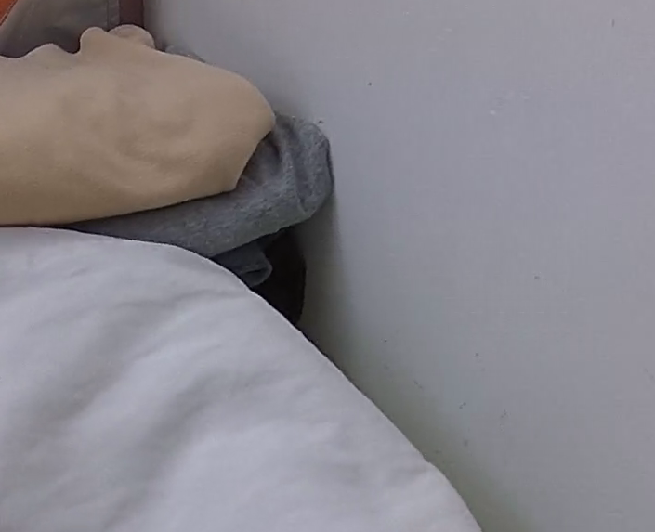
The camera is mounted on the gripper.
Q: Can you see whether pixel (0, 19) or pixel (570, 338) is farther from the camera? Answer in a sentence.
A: When pixel (0, 19) and pixel (570, 338) are compared by camera distance, the farther is pixel (0, 19).
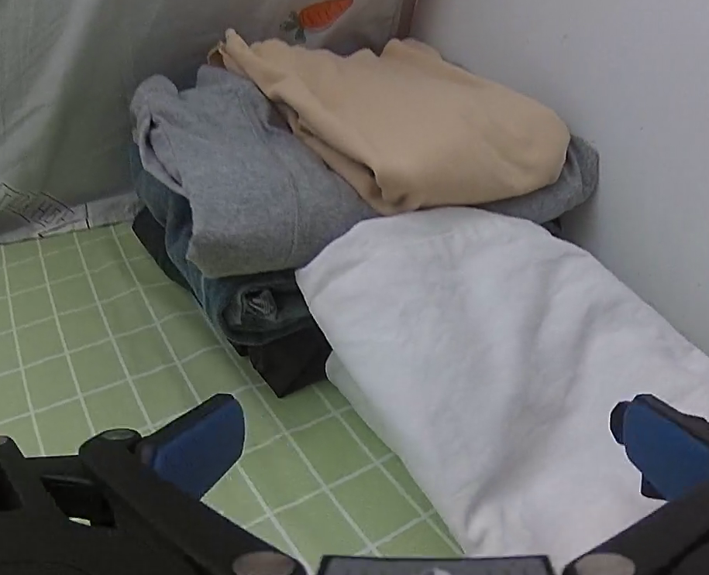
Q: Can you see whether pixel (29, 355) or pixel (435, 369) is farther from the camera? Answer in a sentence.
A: When pixel (29, 355) and pixel (435, 369) are compared by camera distance, the farther is pixel (29, 355).
